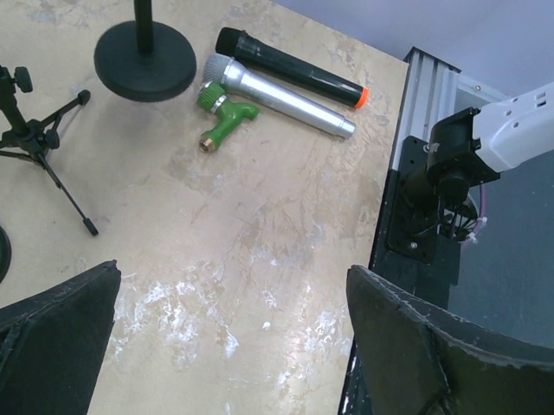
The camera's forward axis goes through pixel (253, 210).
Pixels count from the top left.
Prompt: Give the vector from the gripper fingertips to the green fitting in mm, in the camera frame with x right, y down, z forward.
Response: (-23, -160, 364)

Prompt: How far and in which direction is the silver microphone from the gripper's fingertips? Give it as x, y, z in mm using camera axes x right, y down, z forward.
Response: (-31, -216, 363)

